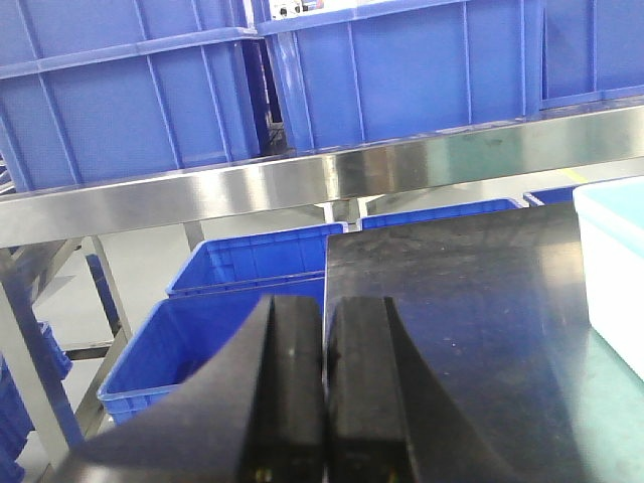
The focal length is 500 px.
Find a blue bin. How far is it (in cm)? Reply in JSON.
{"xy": [400, 67], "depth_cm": 61.1}
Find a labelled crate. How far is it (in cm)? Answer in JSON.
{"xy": [594, 45], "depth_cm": 70.9}
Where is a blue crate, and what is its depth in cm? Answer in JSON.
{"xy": [184, 331], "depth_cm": 108.4}
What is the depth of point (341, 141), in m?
0.641
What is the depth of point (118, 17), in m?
0.585
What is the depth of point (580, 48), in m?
0.713
